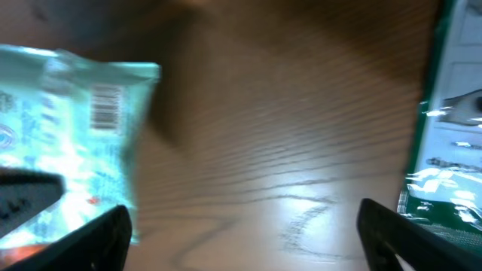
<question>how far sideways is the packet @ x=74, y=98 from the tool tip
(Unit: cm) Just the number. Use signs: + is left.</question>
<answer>8</answer>
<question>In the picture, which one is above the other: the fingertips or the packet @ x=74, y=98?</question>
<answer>the packet @ x=74, y=98</answer>
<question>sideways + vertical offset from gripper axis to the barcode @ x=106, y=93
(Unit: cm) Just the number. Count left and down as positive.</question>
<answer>7, -4</answer>
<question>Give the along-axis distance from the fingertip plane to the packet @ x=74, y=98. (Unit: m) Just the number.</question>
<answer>0.04</answer>
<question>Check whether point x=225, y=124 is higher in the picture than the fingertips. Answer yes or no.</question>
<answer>yes</answer>
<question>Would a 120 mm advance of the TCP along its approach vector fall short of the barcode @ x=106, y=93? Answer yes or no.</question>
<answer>no</answer>
